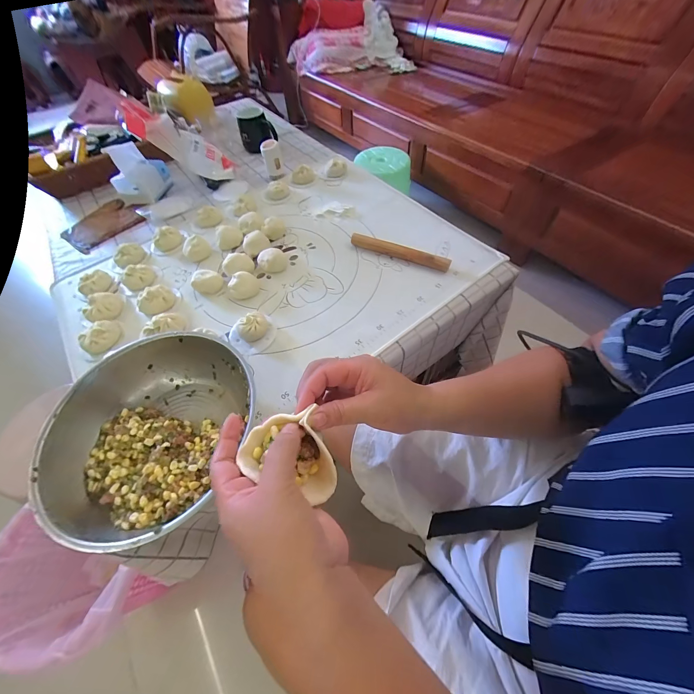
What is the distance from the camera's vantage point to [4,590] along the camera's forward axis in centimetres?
52.1

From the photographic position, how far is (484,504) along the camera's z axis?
32.3 centimetres

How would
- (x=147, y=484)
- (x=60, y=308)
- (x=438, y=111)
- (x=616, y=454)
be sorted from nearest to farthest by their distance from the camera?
1. (x=616, y=454)
2. (x=147, y=484)
3. (x=60, y=308)
4. (x=438, y=111)

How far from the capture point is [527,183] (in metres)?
1.009

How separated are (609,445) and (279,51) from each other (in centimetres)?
258.0

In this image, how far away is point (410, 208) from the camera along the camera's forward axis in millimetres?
707

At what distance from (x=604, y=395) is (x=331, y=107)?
6.430 feet

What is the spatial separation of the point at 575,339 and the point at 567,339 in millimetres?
24

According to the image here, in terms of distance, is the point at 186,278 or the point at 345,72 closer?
the point at 186,278

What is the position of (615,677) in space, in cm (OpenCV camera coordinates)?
(14.2, 17.5, 15.4)

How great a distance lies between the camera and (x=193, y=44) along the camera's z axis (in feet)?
5.936

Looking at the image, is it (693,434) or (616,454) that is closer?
(693,434)

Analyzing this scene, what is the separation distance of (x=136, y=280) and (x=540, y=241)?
1.225 m

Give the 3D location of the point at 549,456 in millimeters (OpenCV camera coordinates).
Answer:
(226, 123, 326)

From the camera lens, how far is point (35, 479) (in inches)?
13.31

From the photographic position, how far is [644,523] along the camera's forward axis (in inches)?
6.64

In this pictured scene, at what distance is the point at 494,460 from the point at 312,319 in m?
0.355

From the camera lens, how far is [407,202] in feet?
2.340

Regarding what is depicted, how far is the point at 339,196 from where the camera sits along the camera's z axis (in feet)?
2.428

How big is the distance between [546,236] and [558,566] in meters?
1.100

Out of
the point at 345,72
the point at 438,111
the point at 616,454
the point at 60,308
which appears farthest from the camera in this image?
the point at 345,72

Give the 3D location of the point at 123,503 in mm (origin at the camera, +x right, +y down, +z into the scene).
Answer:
(-271, 190, 353)

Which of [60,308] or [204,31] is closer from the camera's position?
[60,308]
